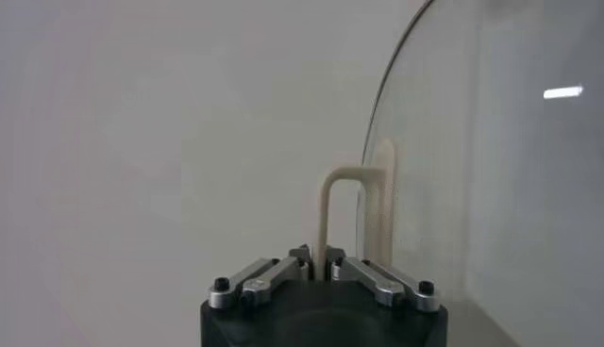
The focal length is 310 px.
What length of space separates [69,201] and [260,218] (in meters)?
0.37

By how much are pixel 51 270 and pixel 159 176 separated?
27.6 centimetres

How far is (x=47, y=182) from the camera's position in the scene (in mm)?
578

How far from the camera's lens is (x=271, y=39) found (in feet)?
1.82

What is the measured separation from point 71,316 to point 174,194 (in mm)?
316

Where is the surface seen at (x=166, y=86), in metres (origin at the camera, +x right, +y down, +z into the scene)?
(-0.253, -0.163, 0.571)

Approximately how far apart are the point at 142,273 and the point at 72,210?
0.594 ft

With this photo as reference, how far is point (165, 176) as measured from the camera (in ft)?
1.92

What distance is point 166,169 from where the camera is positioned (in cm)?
58.4

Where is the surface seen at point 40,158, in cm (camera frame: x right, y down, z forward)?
(-49.4, -3.0, 57.6)

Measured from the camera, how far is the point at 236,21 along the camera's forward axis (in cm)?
55.4

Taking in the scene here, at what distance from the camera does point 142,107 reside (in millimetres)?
574

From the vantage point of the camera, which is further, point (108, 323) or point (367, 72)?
point (108, 323)

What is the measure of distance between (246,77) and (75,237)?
45.0 centimetres

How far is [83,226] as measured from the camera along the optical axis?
591 millimetres

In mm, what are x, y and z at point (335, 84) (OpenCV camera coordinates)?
(57, -162, 556)

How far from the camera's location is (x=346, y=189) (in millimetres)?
574

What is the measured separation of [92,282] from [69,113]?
325 millimetres

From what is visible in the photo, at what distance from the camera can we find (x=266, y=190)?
23.12 inches
